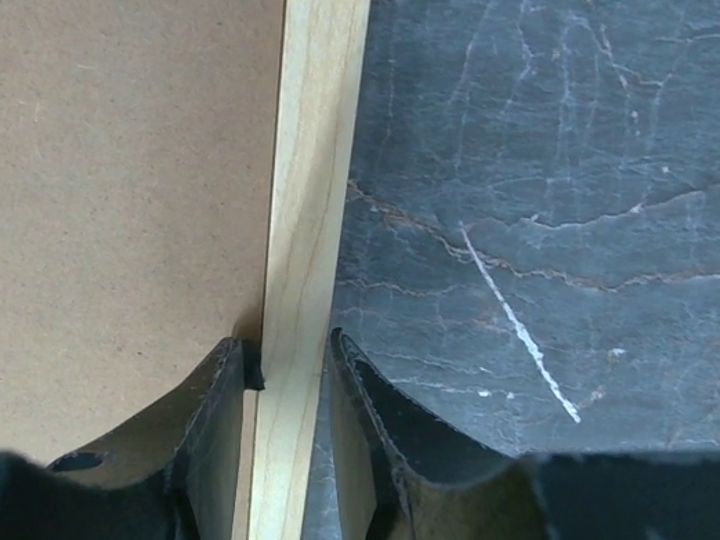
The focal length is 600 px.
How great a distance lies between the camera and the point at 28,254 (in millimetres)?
140

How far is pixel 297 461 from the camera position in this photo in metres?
0.169

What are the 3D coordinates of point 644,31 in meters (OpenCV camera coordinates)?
(0.057, -0.048, 0.127)

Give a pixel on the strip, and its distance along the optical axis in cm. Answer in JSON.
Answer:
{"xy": [317, 153], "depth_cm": 12.6}

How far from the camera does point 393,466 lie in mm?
69

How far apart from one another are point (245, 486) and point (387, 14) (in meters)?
0.134

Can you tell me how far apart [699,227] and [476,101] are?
6.1cm

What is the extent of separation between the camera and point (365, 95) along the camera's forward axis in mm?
131

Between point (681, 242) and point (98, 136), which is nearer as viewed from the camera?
point (98, 136)

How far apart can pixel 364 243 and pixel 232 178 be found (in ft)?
0.116

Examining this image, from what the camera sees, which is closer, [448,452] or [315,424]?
[448,452]

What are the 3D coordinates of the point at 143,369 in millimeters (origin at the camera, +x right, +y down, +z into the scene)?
(-59, 27, 157)

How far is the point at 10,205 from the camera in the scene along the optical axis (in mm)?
134

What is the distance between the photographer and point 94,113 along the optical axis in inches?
4.96

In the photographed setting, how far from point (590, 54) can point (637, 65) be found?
1.0 cm

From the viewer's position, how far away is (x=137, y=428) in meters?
0.083

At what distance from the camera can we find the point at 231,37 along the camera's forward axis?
0.395 feet

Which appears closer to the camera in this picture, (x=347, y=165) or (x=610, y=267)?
(x=347, y=165)
